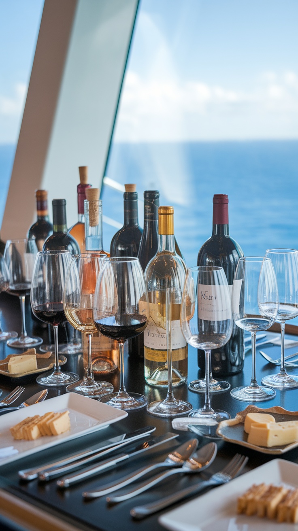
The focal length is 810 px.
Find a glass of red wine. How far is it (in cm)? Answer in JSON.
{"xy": [122, 316], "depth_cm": 123.3}
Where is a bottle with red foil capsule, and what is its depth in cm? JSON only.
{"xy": [229, 262], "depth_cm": 135.0}
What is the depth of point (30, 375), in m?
1.409
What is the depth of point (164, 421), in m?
1.187
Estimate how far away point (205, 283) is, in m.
1.167
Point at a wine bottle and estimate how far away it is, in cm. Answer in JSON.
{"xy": [158, 291], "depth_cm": 134.1}
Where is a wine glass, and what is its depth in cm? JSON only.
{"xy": [206, 321], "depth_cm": 117.4}
